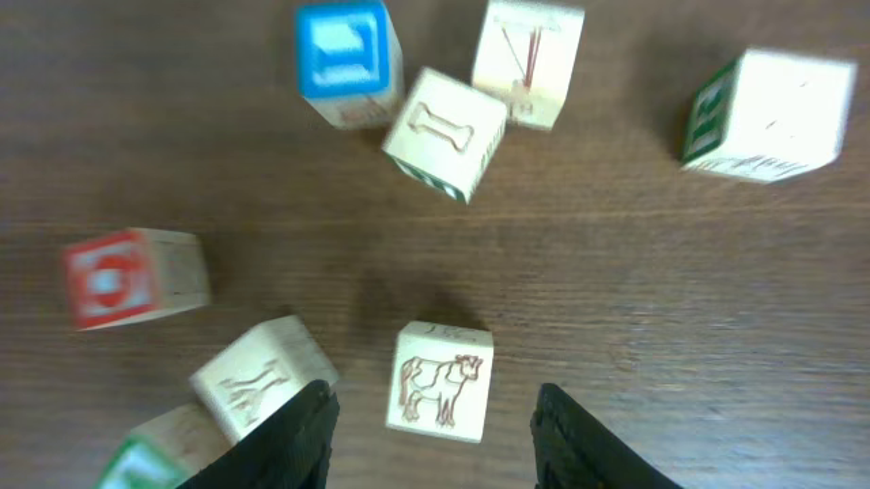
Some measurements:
Report the distance the cube at (768,116) lies ahead of the fingertips along the gripper's heading. Answer in cm. Reply in plain English.
=> The cube at (768,116): 7.0 centimeters.
up or down in the picture so the gripper points at the cube at (768,116)
Reply in plain English.
=> Up, in the camera frame.
If I wanted my jaws lined up with the cube at (768,116), how far would I slide sideways in cm? Reply in plain English.
=> About 10.5 centimeters right, I think.
